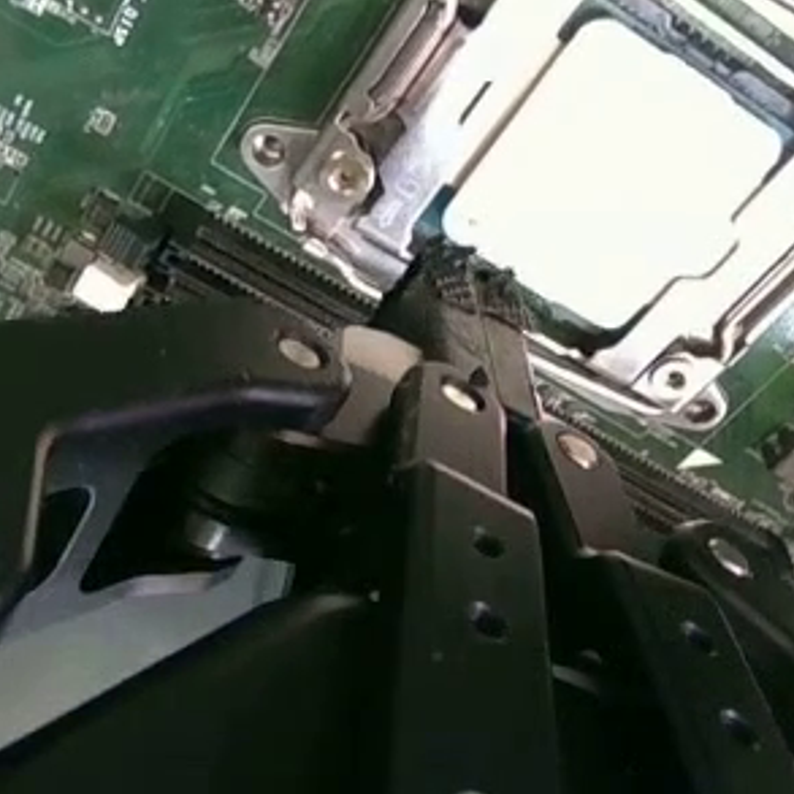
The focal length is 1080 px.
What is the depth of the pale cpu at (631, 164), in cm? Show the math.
Actual span ≈ 4.3 cm
Opposite edges: (537, 295), (698, 73)
Span in pixels = √((698 − 537)² + (295 − 73)²) = 274 px
Distance from the camera = focal length × actual span / span in pixels = 1080 × 4.3 / 274 = 16.9 cm
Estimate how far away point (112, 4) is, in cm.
16.6
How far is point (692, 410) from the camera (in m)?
0.203
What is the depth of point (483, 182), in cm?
17.1
